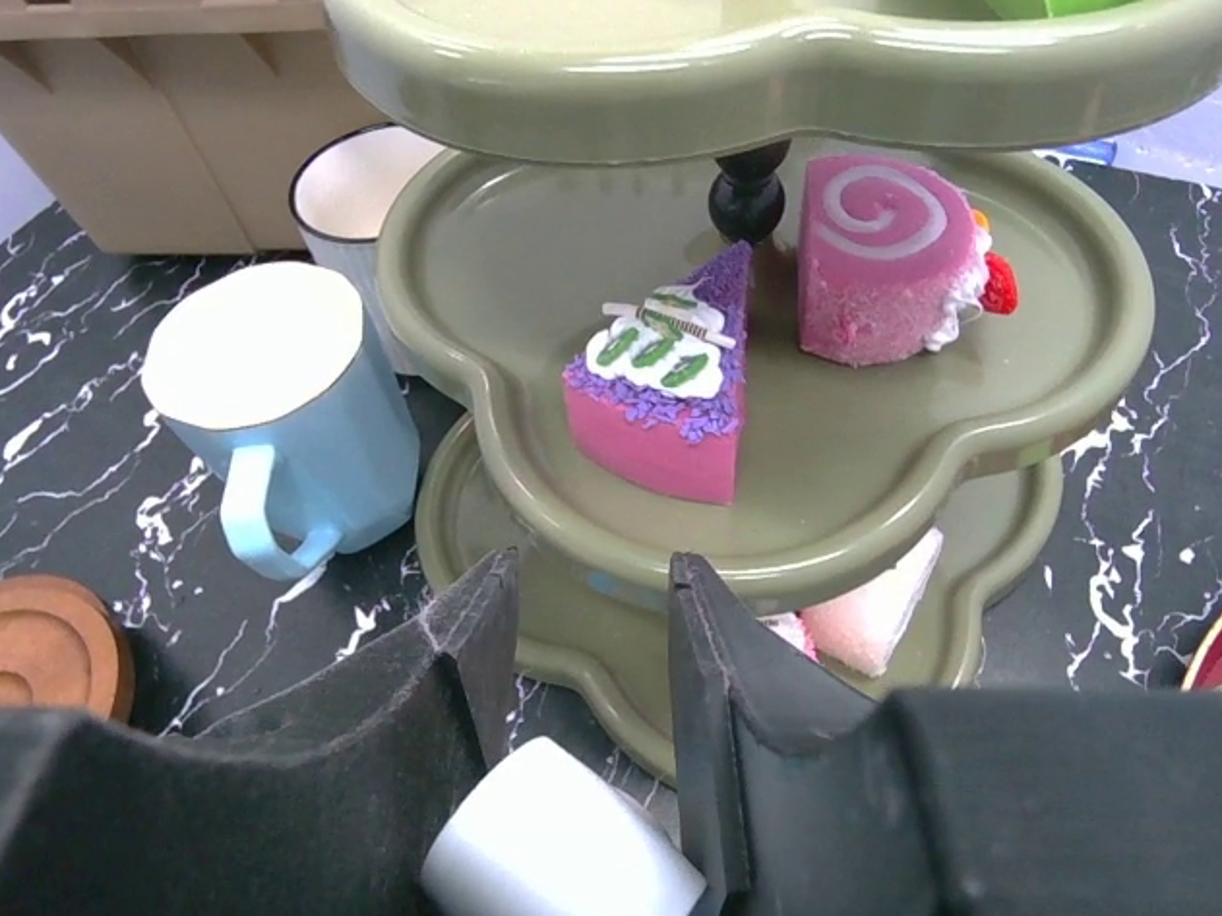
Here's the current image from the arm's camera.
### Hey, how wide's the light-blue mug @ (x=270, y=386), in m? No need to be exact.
0.07 m

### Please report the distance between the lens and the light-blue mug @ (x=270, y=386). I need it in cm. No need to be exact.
29 cm

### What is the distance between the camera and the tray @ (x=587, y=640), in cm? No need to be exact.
34 cm

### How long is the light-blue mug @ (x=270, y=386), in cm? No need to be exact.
12 cm

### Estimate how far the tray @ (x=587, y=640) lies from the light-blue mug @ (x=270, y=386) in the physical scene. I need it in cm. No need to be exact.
15 cm

